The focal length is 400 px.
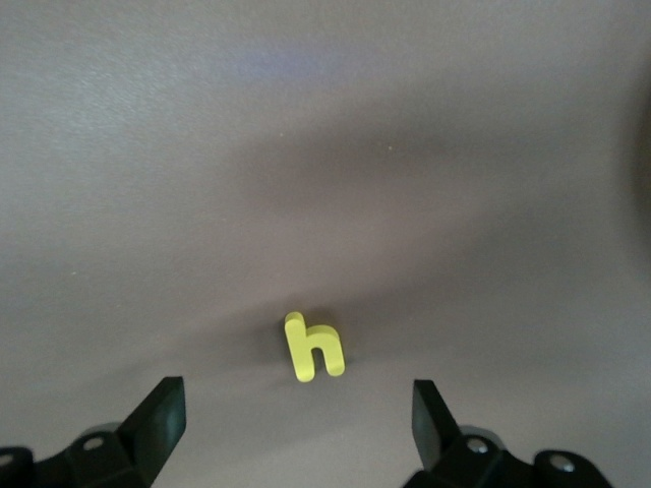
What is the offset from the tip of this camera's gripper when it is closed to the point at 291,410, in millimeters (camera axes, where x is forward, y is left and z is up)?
(34, 8, -23)

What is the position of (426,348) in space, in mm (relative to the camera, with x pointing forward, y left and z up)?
(191, -48, -50)

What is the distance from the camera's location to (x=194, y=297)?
0.177m

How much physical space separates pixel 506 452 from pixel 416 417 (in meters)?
0.039

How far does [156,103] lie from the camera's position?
0.500 ft

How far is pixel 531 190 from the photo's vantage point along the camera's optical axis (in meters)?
0.170

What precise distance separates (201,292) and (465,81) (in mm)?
142

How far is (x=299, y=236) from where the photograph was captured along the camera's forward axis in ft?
0.562

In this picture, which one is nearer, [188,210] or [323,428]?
[188,210]

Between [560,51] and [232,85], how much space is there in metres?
0.130

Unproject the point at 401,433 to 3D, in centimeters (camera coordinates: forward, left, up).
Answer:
(20.6, -3.9, -9.9)

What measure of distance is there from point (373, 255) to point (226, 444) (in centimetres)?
12.6

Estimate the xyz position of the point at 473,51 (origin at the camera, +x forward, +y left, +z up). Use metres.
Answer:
(0.153, -0.057, 0.076)

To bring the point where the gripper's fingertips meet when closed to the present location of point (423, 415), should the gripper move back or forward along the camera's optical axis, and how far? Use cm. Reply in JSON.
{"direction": "back", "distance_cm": 3.4}

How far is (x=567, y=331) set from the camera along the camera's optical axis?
19.2 centimetres

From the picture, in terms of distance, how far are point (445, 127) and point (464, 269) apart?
64mm

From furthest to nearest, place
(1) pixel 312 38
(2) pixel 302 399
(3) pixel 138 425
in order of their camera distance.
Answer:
(2) pixel 302 399, (1) pixel 312 38, (3) pixel 138 425

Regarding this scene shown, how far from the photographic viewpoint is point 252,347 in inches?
7.33

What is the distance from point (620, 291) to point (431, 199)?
0.349 feet

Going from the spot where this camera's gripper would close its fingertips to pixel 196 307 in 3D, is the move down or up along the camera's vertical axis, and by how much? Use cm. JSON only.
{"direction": "up", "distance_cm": 3.2}

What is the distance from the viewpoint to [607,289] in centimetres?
18.7

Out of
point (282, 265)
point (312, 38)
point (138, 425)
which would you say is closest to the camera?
point (138, 425)

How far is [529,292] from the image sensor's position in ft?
0.606

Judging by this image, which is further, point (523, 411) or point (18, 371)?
point (523, 411)

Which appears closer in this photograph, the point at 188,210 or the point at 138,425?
the point at 138,425

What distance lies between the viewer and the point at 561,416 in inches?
8.19

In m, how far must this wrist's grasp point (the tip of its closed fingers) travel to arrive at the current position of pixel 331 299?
0.041
